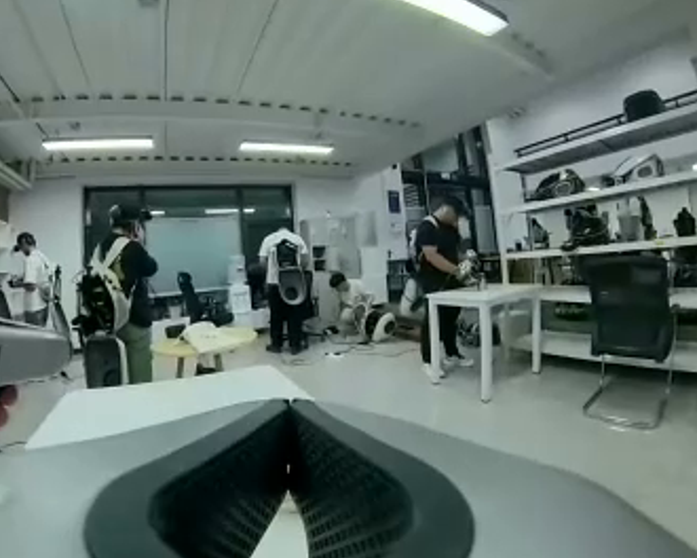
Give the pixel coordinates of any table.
159,408
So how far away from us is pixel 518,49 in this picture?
Pixel 518,49 sits about 2.34 meters away.
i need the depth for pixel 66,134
Close to 2.73 meters.
